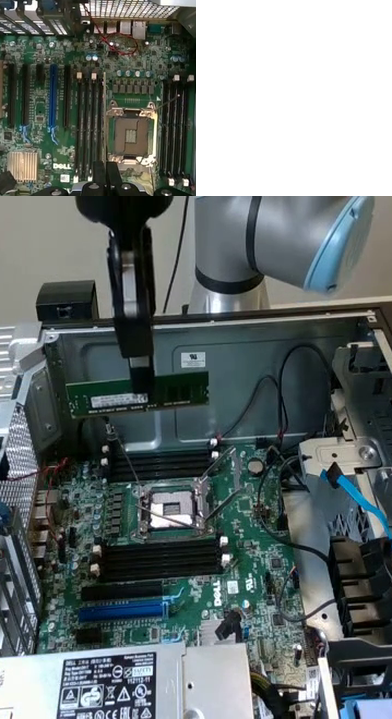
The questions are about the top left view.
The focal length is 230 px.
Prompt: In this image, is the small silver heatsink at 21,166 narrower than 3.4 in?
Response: yes

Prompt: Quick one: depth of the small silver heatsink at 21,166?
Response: 13.3 in

